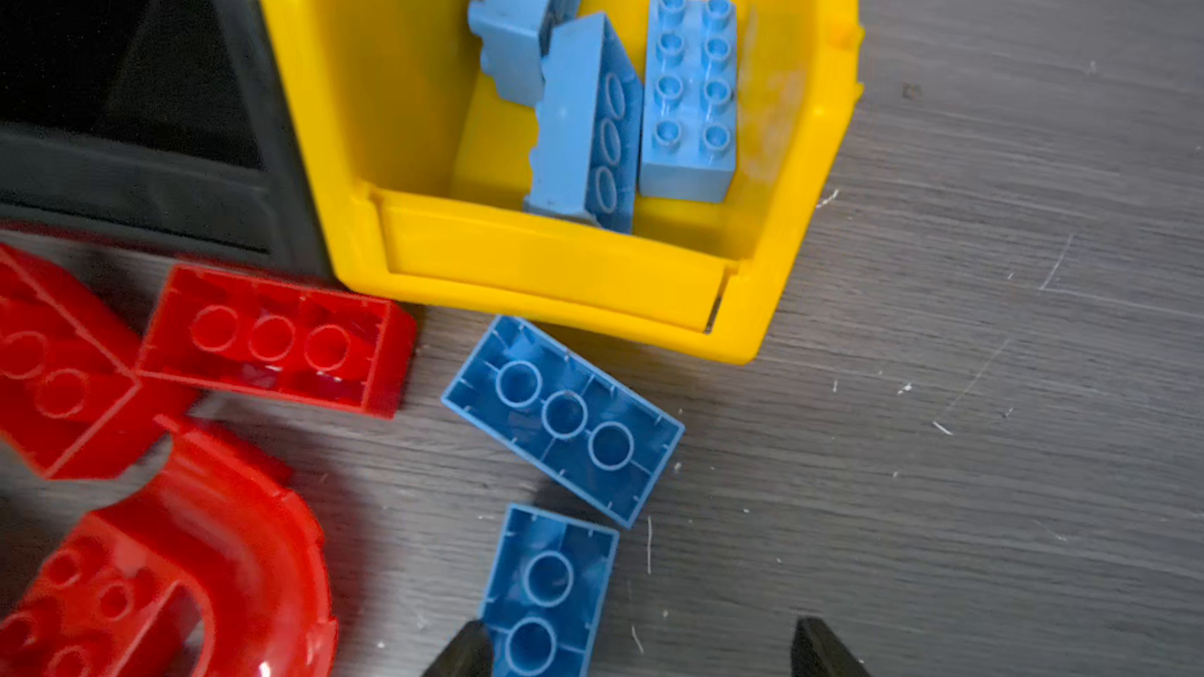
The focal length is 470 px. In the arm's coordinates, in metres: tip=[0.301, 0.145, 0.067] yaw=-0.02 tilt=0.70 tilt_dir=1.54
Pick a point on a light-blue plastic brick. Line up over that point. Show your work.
Light-blue plastic brick: at (687, 161)
Where the gripper would land: (640, 586)
Gap right in the picture ≈ 0.015 m
Gap up in the picture ≈ 0.125 m
Picture right, in the arm's axes = (cos(yaw), sin(yaw)) = (cos(-0.02), sin(-0.02)) = (1.000, -0.020)
Picture up, in the arm's axes = (-sin(yaw), cos(yaw)) = (0.020, 1.000)
Move = gap right × picture right + gap up × picture up = 0.015 × (1.000, -0.020) + 0.125 × (0.020, 1.000) = (0.017, 0.125) m
Target = tip + move = (0.301, 0.145) + (0.017, 0.125) = (0.318, 0.270) m
Distance to move = √(0.017² + 0.125²) = 0.126 m
Lined up before moving (within 0.02 m)? 0.126 ≥ 0.02, so no
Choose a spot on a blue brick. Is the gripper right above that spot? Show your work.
Blue brick: at (528, 390)
Where the gripper would land: (640, 586)
Gap right in the picture ≈ -0.033 m
Gap up in the picture ≈ 0.054 m
Picture right, in the arm's axes = (cos(yaw), sin(yaw)) = (cos(-0.02), sin(-0.02)) = (1.000, -0.020)
Picture up, in the arm's axes = (-sin(yaw), cos(yaw)) = (0.020, 1.000)
Move = gap right × picture right + gap up × picture up = -0.033 × (1.000, -0.020) + 0.054 × (0.020, 1.000) = (-0.032, 0.055) m
Target = tip + move = (0.301, 0.145) + (-0.032, 0.055) = (0.269, 0.200) m
Distance to move = √((-0.032)² + 0.055²) = 0.064 m
Lined up (within 0.02 m)? 0.064 ≥ 0.02, so no
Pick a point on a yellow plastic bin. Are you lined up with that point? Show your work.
Yellow plastic bin: at (416, 146)
Where the gripper would land: (640, 586)
Gap right in the picture ≈ -0.066 m
Gap up in the picture ≈ 0.120 m
Picture right, in the arm's axes = (cos(yaw), sin(yaw)) = (cos(-0.02), sin(-0.02)) = (1.000, -0.020)
Picture up, in the arm's axes = (-sin(yaw), cos(yaw)) = (0.020, 1.000)
Move = gap right × picture right + gap up × picture up = -0.066 × (1.000, -0.020) + 0.120 × (0.020, 1.000) = (-0.064, 0.121) m
Target = tip + move = (0.301, 0.145) + (-0.064, 0.121) = (0.237, 0.266) m
Distance to move = √((-0.064)² + 0.121²) = 0.137 m
Lined up (within 0.02 m)? 0.137 ≥ 0.02, so no
